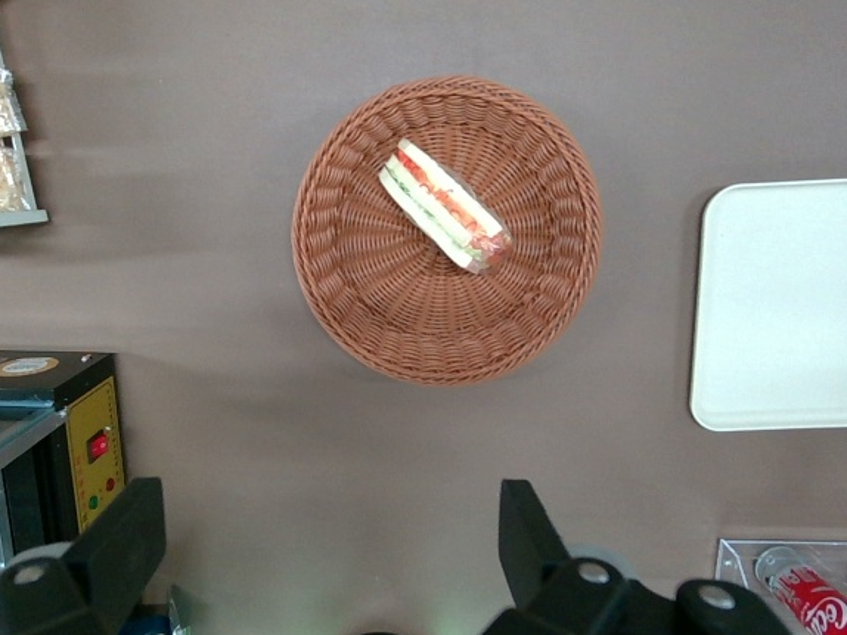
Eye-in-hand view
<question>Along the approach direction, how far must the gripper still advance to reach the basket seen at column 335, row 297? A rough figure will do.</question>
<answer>roughly 42 centimeters</answer>
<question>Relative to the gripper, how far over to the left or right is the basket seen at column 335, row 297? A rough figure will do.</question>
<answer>left 3 centimeters</answer>
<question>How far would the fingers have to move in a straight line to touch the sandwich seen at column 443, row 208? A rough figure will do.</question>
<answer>roughly 36 centimeters</answer>
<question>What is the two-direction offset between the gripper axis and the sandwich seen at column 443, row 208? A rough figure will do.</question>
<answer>right 7 centimeters, up 8 centimeters</answer>
